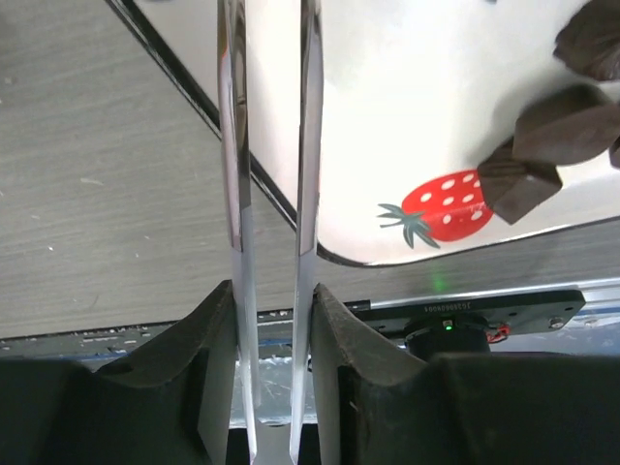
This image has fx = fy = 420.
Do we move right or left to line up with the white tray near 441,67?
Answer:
Going by the photo, right.
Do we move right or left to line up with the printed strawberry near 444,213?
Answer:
Going by the photo, right.
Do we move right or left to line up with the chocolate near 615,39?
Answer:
Going by the photo, right.
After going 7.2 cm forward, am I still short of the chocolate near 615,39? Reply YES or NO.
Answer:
NO.
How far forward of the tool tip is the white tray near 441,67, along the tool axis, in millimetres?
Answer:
55 mm from the fingertips.
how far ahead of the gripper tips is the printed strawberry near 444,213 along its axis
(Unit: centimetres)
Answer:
The printed strawberry near 444,213: 6.5 cm.
